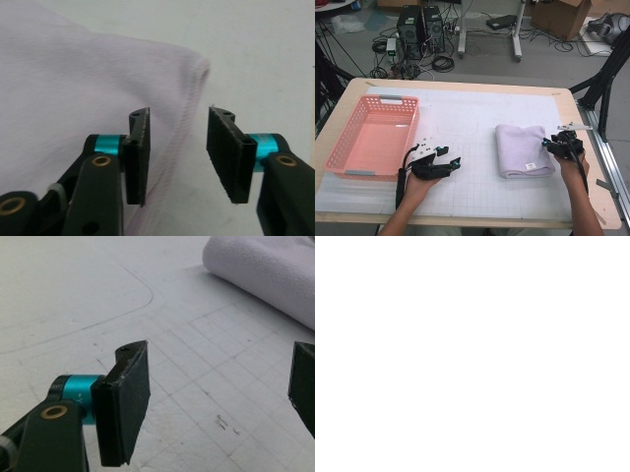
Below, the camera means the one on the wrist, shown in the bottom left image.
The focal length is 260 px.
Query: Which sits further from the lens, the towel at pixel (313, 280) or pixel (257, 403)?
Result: The towel at pixel (313, 280) is the farther one.
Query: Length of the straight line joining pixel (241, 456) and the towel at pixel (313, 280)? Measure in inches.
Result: I get 6.3 inches.
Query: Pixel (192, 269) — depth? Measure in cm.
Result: It's roughly 28.4 centimetres from the lens.
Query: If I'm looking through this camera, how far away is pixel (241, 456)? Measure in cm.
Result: Pixel (241, 456) sits about 13.2 centimetres away.
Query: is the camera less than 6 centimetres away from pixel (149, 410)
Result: No
